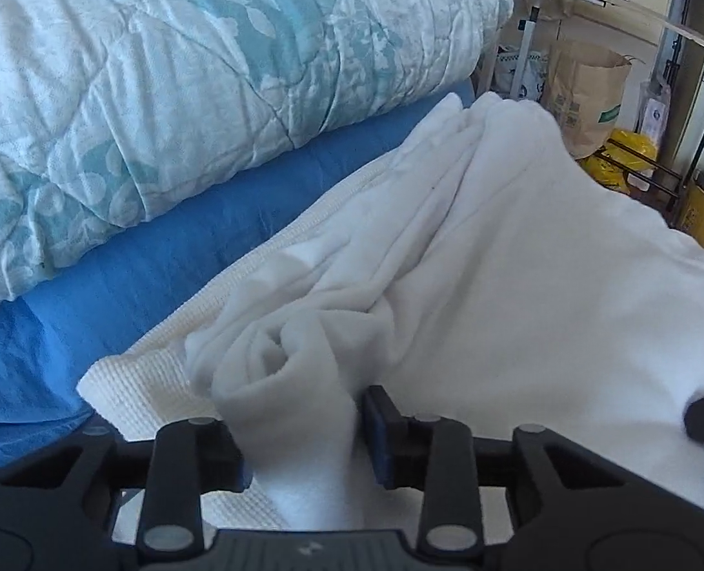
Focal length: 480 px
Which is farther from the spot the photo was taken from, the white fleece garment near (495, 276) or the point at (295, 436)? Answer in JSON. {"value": "white fleece garment near (495, 276)"}
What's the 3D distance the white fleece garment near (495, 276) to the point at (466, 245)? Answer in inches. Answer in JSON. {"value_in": 0.8}
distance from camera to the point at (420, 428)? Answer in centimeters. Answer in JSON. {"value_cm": 10.7}
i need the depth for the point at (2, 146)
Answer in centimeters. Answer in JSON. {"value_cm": 16.2}
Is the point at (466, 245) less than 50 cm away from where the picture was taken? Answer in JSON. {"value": true}
